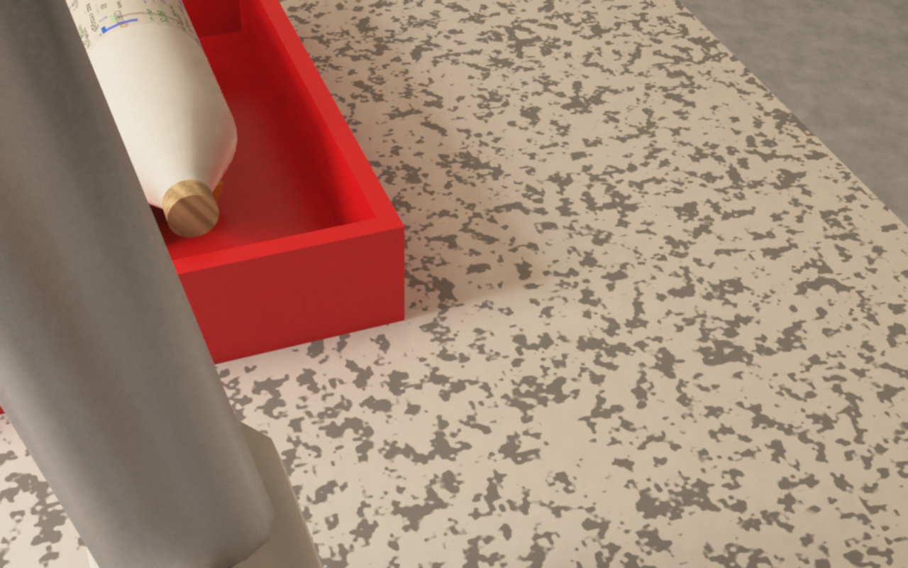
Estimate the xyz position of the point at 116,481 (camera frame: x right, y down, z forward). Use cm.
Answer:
(-10.9, 6.4, 39.9)

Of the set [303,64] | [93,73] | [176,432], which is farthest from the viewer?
[303,64]

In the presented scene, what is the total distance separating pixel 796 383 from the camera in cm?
74.6

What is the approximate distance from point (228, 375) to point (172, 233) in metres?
0.14

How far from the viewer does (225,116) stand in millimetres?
767

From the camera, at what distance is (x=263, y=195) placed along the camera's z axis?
87.1 centimetres

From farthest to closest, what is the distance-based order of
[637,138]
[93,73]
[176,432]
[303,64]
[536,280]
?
[637,138]
[303,64]
[536,280]
[176,432]
[93,73]

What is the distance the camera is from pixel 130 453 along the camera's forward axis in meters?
0.39

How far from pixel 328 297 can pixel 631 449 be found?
20.1 centimetres

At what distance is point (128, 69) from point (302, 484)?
0.28m

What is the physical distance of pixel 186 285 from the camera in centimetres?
70.0

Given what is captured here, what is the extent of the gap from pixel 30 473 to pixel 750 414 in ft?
1.34

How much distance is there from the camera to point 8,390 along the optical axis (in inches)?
14.64

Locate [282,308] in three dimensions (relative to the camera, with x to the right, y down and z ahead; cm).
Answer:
(-10.2, 1.5, 73.7)

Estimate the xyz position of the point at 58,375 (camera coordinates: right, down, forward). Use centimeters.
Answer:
(-11.6, 2.7, 36.3)

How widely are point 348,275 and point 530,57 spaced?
368mm

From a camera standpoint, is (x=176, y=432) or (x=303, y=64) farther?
(x=303, y=64)

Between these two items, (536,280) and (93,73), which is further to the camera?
(536,280)

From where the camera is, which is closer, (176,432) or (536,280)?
(176,432)

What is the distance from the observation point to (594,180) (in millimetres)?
900

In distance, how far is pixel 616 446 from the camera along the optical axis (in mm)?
703

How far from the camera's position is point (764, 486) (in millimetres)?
683
